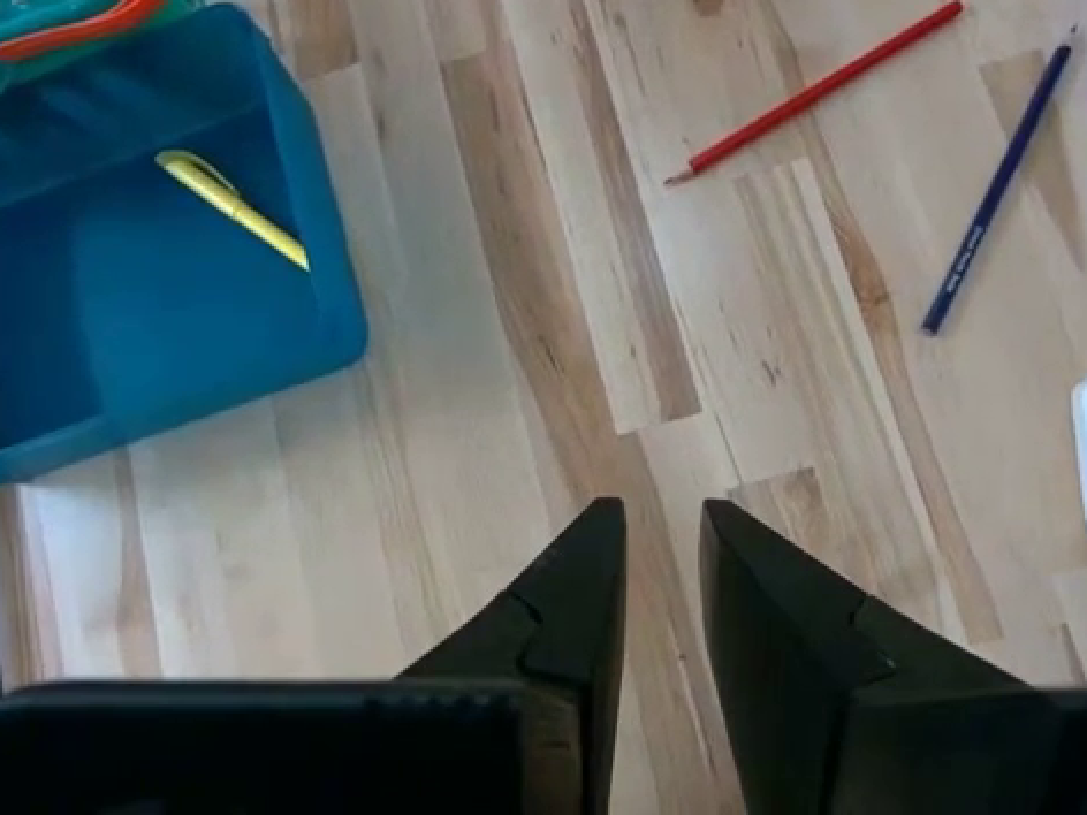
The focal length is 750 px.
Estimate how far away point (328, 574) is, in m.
0.394
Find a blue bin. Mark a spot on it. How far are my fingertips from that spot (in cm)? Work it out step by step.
Where the fingertips would meet: pixel (675, 537), depth ≈ 11.0 cm
Blue bin: pixel (86, 316), depth ≈ 42.9 cm
Forward = object depth - fingertip depth = 42.9 - 11.0 = 31.9 cm
Right of the fingertips ≈ -31.1 cm
Down from the fingertips ≈ -7.2 cm
Straight-line distance = sqrt(forward^2 + right^2 + down^2) = sqrt(31.9^2 + (-31.1)^2 + (-7.2)^2) = 45.1 cm
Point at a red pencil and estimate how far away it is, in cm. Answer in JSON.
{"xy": [802, 102], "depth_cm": 39.0}
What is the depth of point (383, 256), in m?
0.412
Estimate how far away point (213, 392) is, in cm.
37.5
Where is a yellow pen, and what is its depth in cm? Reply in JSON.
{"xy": [189, 169], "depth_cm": 42.2}
